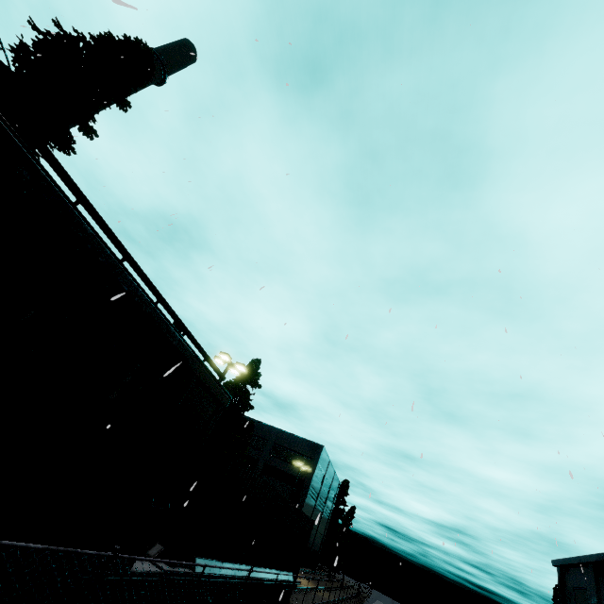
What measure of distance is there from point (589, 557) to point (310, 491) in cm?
3606

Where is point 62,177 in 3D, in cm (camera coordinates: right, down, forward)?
(-302, -157, 381)

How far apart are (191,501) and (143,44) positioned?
19018 millimetres

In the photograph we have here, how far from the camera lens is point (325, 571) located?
6875cm

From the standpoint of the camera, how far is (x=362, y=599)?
4647 centimetres

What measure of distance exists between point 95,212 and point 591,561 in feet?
201

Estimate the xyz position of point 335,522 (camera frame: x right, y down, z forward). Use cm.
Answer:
(833, 5482, 7512)

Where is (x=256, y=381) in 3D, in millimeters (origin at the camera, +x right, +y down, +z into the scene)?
(-4426, 7711, 29203)

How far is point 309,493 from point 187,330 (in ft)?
156

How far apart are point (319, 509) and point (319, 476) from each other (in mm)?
8406

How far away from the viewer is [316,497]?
164 feet

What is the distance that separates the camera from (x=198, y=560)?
768 cm

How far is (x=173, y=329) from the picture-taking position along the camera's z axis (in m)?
5.15

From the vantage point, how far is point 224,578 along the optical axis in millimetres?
8664

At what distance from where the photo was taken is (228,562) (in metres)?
9.09

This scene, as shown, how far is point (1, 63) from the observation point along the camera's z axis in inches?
431

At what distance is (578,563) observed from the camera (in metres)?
40.4
